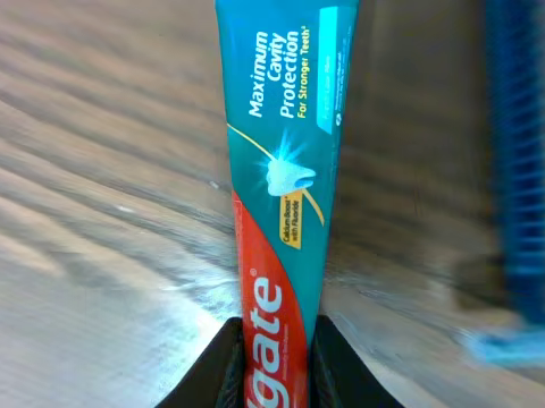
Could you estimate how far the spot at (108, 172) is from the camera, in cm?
12.3 cm
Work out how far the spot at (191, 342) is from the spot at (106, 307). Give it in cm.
3.2 cm
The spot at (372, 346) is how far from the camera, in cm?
11.6 cm
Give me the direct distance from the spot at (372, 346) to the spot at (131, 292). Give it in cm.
8.2 cm
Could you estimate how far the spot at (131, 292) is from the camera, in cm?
12.5 cm
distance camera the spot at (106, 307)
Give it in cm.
12.7 cm
